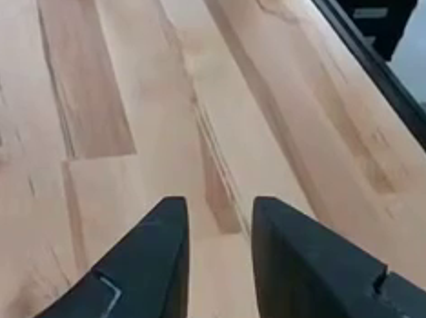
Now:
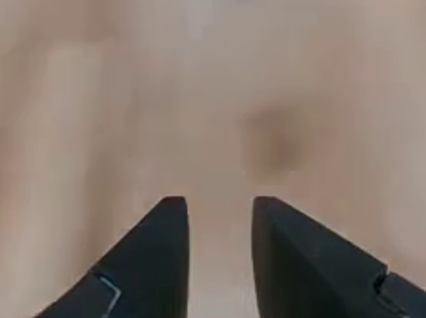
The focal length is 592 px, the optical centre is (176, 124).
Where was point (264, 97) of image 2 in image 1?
[29, 275]
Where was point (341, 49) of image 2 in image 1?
[101, 218]
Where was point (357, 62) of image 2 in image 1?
[116, 229]
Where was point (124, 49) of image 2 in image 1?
out of view
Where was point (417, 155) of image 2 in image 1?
hidden
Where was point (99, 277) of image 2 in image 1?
on the gripper
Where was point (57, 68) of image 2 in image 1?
out of view
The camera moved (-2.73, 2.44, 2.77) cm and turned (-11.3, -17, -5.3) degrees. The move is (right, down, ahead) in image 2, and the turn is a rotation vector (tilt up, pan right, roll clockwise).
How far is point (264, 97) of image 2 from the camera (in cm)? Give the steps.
Match in image 1: (29, 275)
Lens distortion: small
Corrected for the turn = (29, 275) rotated by (11.3, 17, 5.3) degrees = (202, 146)
Shift in x = 202 - 264 = -62 px
Pixels from centre = 202 - 176 = 26 px
Depth = (focal length * move right - pixels from centre * move ahead) / shift = (592 * (-2.73) - 26 * 2.77) / (-62) = (-1616.16 - 72.02) / (-62) = -1688.18 / (-62) = 27.2 cm
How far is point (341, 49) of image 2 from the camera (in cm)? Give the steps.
Match in image 1: (101, 218)
Lens distortion: small
Corrected for the turn = (101, 218) rotated by (11.3, 17, 5.3) degrees = (275, 101)
Shift in x = 275 - 341 = -66 px
Pixels from centre = 275 - 176 = 99 px
Depth = (focal length * move right - pixels from centre * move ahead) / shift = (592 * (-2.73) - 99 * 2.77) / (-66) = (-1616.16 - 274.23) / (-66) = -1890.39 / (-66) = 28.6 cm
